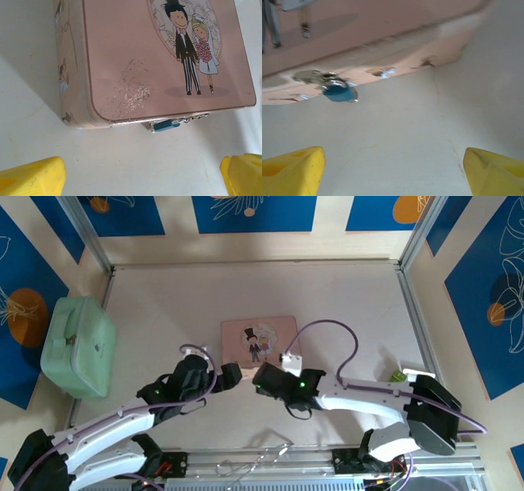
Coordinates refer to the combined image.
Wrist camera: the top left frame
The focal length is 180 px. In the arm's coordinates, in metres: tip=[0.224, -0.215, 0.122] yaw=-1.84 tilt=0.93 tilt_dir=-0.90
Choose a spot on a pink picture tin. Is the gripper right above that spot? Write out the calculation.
Pink picture tin: pixel (134, 51)
Going straight down, the gripper lands at: (77, 155)
Offset right in the image ~ 0.011 m
Offset up in the image ~ 0.084 m
Image right, in the arm's axes = (cos(yaw), sin(yaw)) = (cos(-1.84), sin(-1.84)) = (-0.266, -0.964)
Image up, in the arm's axes = (-sin(yaw), cos(yaw)) = (0.964, -0.266)
Move = offset right * image right + offset up * image up = 0.011 * (-0.266, -0.964) + 0.084 * (0.964, -0.266) = (0.078, -0.033) m
New position = tip + move = (0.224, -0.215) + (0.078, -0.033) = (0.302, -0.248) m
Distance to move = sqrt(0.078**2 + (-0.033)**2) = 0.085 m
Lined up (within 0.02 m)? 0.085 >= 0.02, so no
